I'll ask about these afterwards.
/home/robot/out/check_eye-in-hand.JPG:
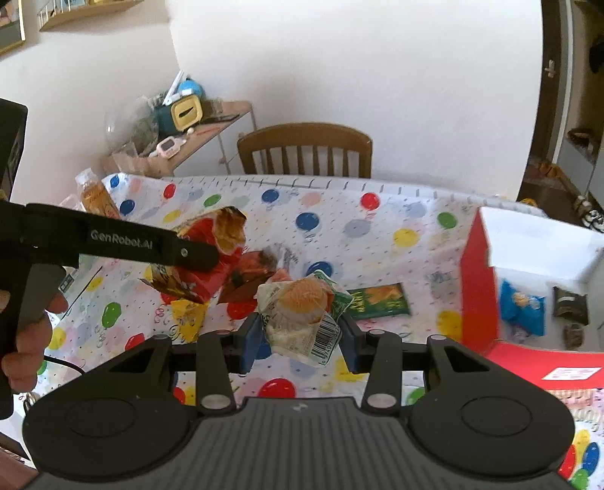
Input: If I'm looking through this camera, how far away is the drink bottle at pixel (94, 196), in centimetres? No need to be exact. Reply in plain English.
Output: The estimated depth of the drink bottle at pixel (94, 196) from the camera is 48 centimeters.
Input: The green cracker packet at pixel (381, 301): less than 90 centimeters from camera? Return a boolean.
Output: True
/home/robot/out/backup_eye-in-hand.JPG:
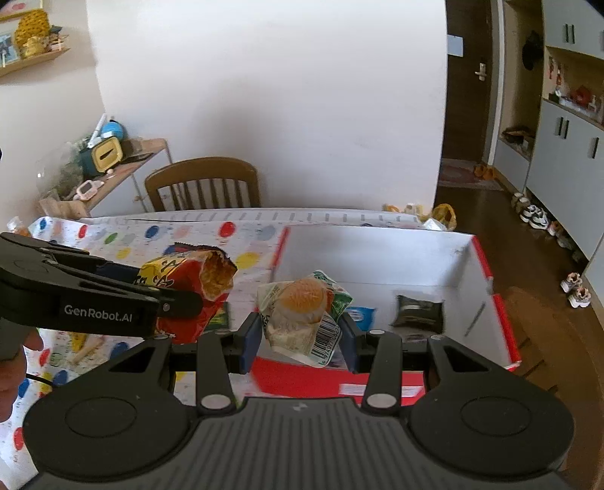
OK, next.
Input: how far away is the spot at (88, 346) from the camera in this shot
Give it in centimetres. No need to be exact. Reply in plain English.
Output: The spot at (88, 346) lies at roughly 37 centimeters from the camera.
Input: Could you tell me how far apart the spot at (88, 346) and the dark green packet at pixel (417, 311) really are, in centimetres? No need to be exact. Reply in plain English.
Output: The distance from the spot at (88, 346) to the dark green packet at pixel (417, 311) is 54 centimeters.
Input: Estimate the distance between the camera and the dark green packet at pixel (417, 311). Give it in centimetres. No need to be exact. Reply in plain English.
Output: Measured from the camera, the dark green packet at pixel (417, 311) is 35 centimeters away.
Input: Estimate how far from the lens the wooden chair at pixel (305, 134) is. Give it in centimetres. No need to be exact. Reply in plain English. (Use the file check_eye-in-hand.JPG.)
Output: The depth of the wooden chair at pixel (305, 134) is 84 centimeters.
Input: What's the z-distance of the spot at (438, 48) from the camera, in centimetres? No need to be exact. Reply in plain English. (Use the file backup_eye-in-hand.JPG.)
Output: The spot at (438, 48) is at a depth of 79 centimeters.
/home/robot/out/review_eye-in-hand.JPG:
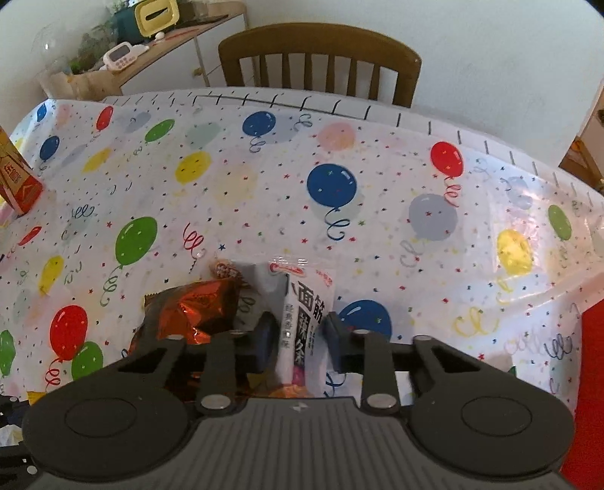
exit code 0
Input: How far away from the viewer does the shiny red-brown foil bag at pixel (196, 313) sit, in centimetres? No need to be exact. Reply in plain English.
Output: Relative to the camera, the shiny red-brown foil bag at pixel (196, 313) sits at a depth of 14 centimeters.
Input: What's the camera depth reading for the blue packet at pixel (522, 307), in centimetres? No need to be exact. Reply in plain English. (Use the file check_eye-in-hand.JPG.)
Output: The z-distance from the camera to the blue packet at pixel (522, 307) is 28 centimeters.
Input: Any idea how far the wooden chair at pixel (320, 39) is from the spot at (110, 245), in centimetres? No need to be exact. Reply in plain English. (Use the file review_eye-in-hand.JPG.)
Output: From the wooden chair at pixel (320, 39) to the spot at (110, 245) it is 56 centimeters.
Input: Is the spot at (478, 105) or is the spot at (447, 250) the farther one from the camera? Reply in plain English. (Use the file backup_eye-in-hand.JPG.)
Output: Seen from the camera, of the spot at (478, 105) and the spot at (447, 250) the further one is the spot at (478, 105).
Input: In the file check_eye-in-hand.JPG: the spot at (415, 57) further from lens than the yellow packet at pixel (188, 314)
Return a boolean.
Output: True
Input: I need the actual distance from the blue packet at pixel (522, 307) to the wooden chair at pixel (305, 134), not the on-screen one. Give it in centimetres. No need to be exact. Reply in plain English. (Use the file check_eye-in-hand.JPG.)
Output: A string stretched from the blue packet at pixel (522, 307) to the wooden chair at pixel (305, 134) would measure 77 centimeters.
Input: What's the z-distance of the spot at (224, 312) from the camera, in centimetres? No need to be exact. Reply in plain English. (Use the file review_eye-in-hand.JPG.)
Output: The spot at (224, 312) sits 14 centimeters from the camera.
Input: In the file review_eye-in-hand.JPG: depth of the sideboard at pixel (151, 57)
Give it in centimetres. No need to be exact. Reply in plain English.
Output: The estimated depth of the sideboard at pixel (151, 57) from the camera is 46 centimeters.
